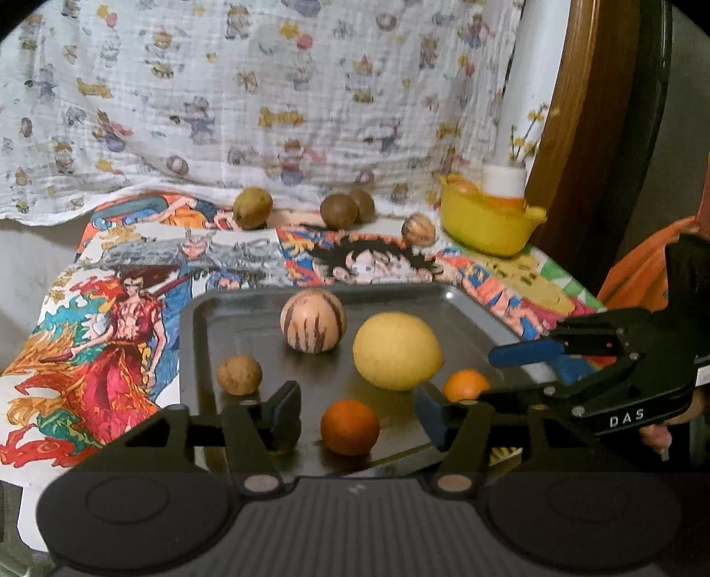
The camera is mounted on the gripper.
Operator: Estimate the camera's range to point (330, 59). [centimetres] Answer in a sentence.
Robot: Along the camera's viewing axis, point (330, 59) is 39.6 cm out.
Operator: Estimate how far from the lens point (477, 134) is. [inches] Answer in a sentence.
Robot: Point (477, 134) sits 22.4 in from the camera.
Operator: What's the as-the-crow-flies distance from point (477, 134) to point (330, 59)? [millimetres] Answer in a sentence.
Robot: Measured point to point, point (477, 134) and point (330, 59) are 333 mm apart.
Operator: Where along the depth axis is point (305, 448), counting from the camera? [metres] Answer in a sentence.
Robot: Point (305, 448) appears at a camera distance of 0.185 m.
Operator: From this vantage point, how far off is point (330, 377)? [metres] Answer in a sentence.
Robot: Point (330, 377) is at a depth of 0.244 m.
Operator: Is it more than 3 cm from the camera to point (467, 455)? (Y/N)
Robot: Y
